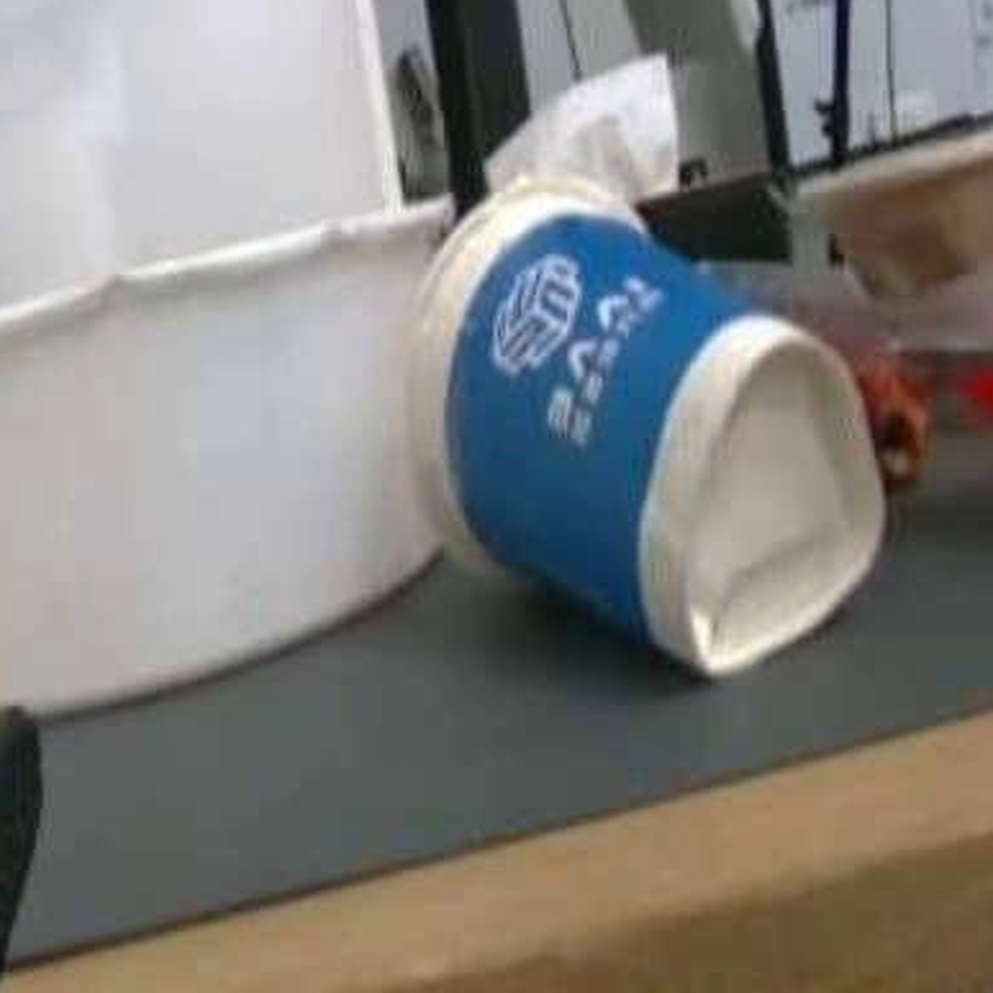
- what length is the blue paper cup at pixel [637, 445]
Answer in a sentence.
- The real-world length of the blue paper cup at pixel [637, 445] comes to approximately 13cm.
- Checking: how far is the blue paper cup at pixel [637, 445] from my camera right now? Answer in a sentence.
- The blue paper cup at pixel [637, 445] lies at roughly 27cm from the camera.
